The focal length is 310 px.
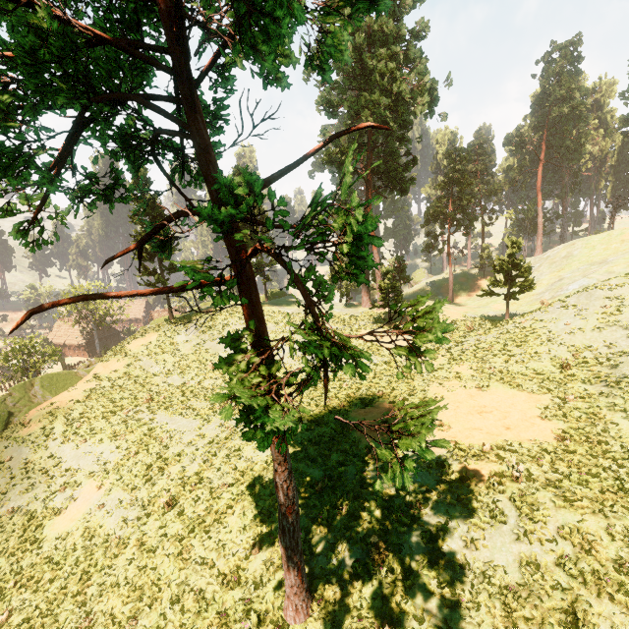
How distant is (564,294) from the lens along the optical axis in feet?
119

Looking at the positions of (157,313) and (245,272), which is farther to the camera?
(157,313)

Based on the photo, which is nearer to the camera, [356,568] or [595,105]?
[356,568]

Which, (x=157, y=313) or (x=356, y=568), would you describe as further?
(x=157, y=313)

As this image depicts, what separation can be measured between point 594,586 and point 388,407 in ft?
34.6

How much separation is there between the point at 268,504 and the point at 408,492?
5757 mm

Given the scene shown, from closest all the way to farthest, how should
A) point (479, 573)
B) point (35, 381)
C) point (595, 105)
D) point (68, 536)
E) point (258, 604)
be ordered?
point (479, 573) → point (258, 604) → point (68, 536) → point (35, 381) → point (595, 105)

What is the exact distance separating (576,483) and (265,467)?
11.9m

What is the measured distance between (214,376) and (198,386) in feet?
5.81

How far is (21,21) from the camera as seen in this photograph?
11.7 ft

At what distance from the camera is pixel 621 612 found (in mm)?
6965

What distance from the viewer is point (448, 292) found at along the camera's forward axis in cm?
5659

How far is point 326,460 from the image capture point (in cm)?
1452

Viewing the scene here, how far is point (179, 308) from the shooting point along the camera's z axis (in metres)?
79.1

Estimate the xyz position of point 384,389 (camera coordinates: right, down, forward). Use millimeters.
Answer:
(4497, 4811, 20125)

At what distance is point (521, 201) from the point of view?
74188 millimetres

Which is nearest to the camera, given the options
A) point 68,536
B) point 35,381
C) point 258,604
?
point 258,604

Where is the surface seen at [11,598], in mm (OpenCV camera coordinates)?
(-12729, 11903, 13203)

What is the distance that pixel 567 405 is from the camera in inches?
587

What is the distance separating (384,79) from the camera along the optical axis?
32750 millimetres

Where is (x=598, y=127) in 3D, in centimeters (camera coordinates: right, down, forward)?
(6260, -4134, 6944)

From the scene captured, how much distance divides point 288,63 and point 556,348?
21163 mm

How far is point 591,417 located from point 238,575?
51.6 feet
